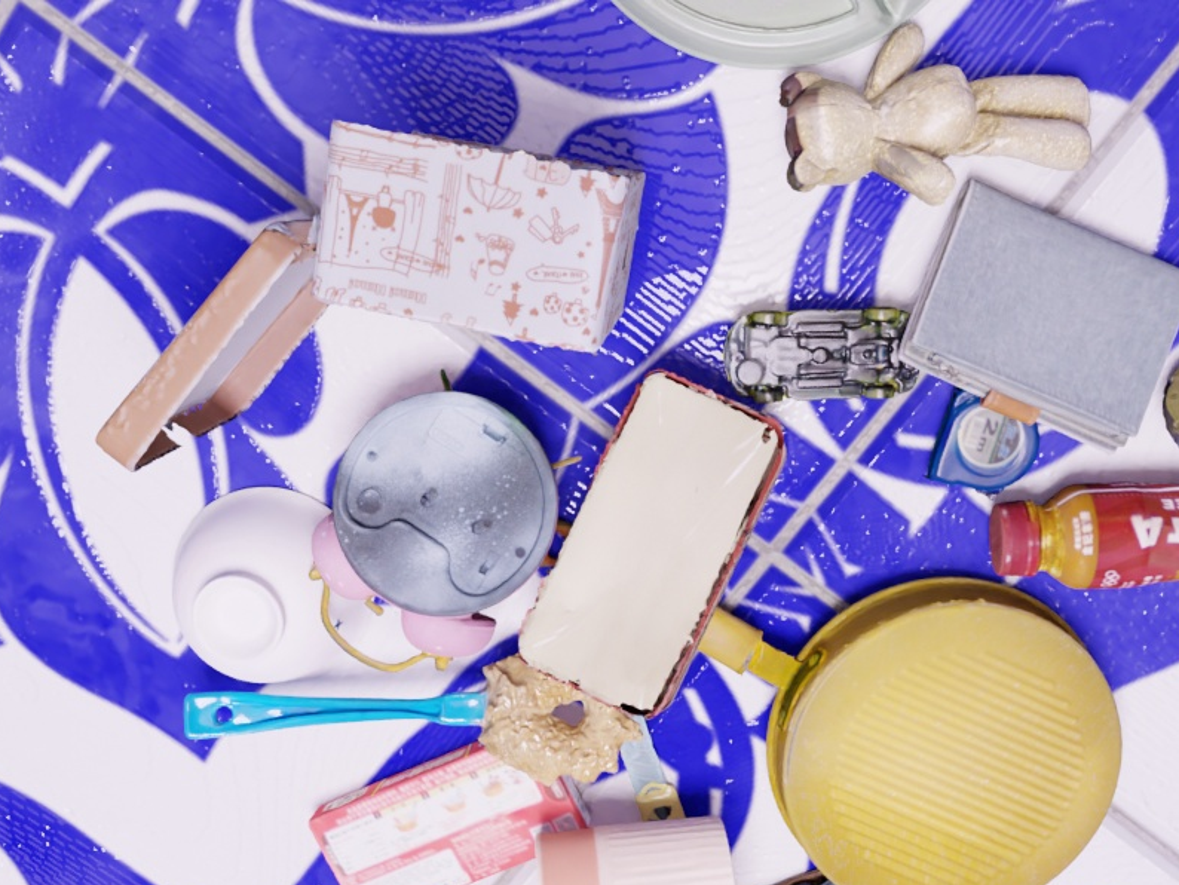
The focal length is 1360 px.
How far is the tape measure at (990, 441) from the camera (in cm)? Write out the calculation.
Edges: (939, 431), (1032, 465)
Physical size ≈ 5.3 cm
Size in pixels = √((1032 − 939)² + (465 − 431)²) = 99 px
Depth = focal length × physical size / size in pixels = 1360 × 5.3 / 99 = 72.8 cm
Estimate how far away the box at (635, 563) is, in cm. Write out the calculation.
Edges: (719, 394), (580, 691)
Physical size ≈ 17.0 cm
Size in pixels = √((719 − 580)² + (691 − 394)²) = 328 px
Depth = focal length × physical size / size in pixels = 1360 × 17.0 / 328 = 70.5 cm
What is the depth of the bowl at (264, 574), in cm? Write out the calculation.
Edges: (254, 487), (254, 683)
Physical size ≈ 10.9 cm
Size in pixels = 683 − 487 = 196 px
Depth = focal length × physical size / size in pixels = 1360 × 10.9 / 196 = 75.6 cm
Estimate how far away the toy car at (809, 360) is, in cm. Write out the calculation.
Edges: (726, 375), (916, 369)
Physical size ≈ 10.0 cm
Size in pixels = √((916 − 726)² + (375 − 369)²) = 190 px
Depth = focal length × physical size / size in pixels = 1360 × 10.0 / 190 = 71.6 cm
